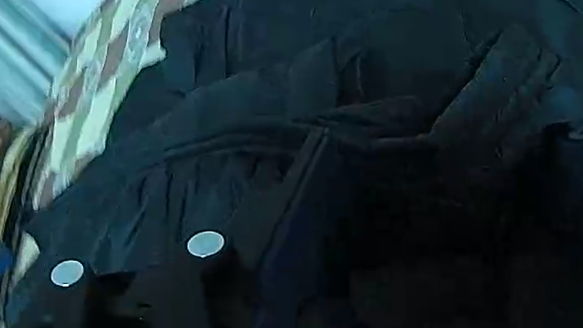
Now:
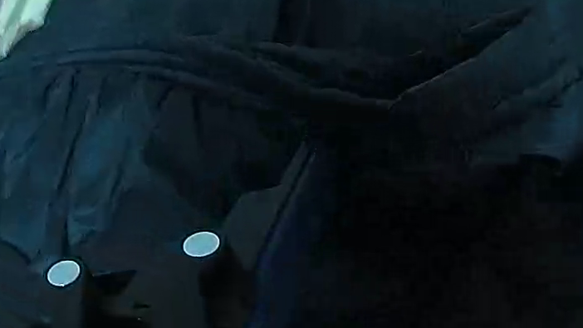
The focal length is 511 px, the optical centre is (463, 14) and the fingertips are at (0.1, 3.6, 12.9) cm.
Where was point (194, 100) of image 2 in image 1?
[278, 170]
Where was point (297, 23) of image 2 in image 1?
[353, 92]
